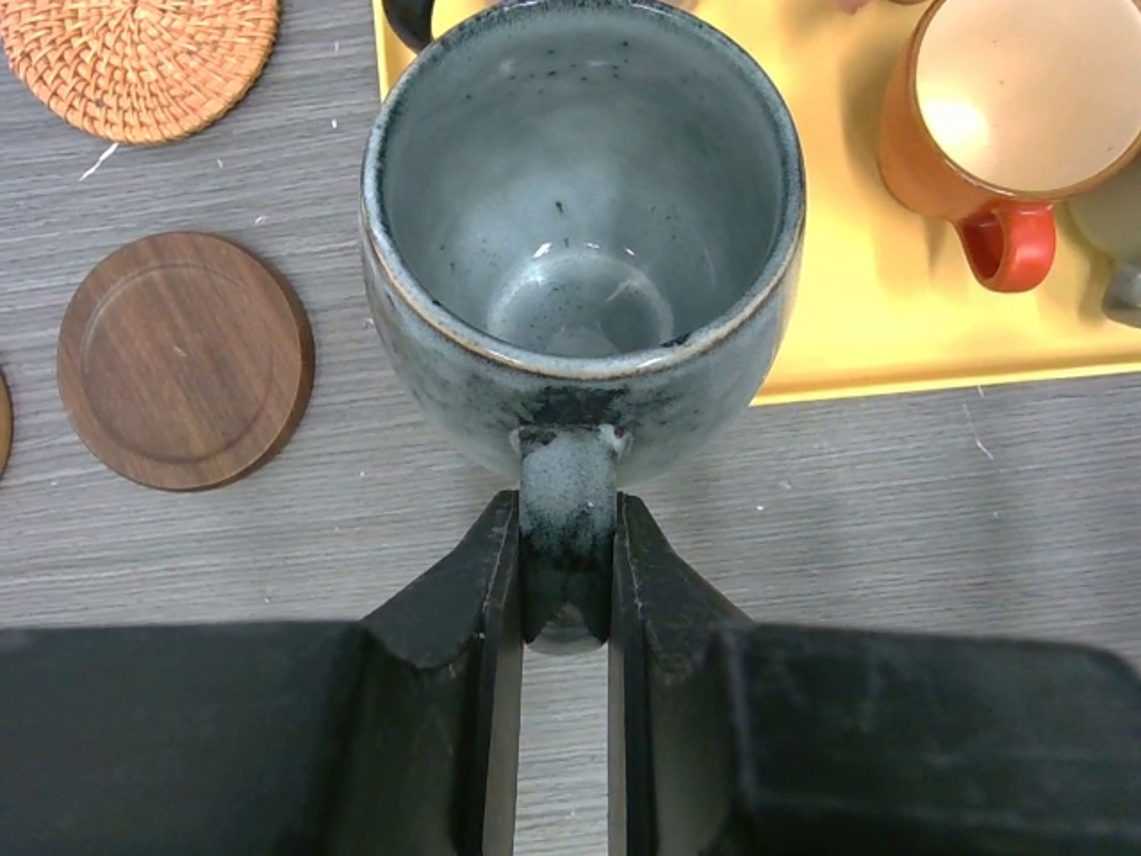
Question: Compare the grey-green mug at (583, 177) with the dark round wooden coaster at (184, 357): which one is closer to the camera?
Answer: The grey-green mug

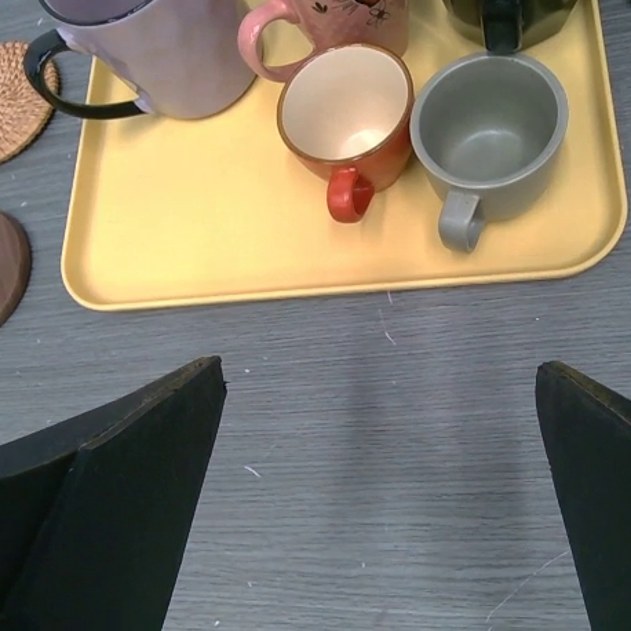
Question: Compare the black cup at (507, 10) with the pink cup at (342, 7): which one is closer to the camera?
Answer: The black cup

